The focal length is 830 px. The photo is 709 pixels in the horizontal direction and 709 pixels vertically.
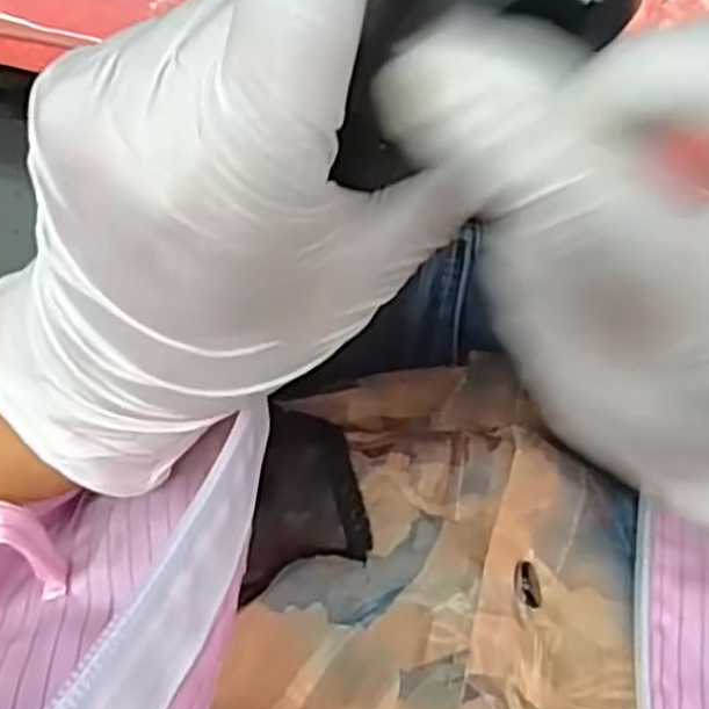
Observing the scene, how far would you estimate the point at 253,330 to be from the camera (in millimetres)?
161

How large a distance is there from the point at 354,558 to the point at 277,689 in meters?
0.031

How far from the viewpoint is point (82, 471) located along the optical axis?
205 millimetres

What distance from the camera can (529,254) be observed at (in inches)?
6.11

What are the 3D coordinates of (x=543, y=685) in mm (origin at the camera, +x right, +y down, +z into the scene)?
(45, 76, 207)

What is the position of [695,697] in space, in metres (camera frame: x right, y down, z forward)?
(0.081, 0.079, 0.204)

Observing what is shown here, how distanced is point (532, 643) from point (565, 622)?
14 millimetres

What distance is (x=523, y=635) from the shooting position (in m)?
0.208

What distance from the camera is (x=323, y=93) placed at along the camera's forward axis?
128 millimetres

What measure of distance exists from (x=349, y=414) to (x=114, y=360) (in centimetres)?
13.2

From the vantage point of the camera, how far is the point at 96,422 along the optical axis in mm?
197

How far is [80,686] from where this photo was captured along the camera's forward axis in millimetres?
138

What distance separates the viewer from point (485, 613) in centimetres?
20.4

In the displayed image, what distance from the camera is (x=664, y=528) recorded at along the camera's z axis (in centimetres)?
23.9

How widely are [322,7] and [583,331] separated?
7.8 centimetres

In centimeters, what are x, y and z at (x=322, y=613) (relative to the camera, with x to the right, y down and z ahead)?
(-0.6, 5.5, 19.5)

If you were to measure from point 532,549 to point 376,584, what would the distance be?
4.6 cm
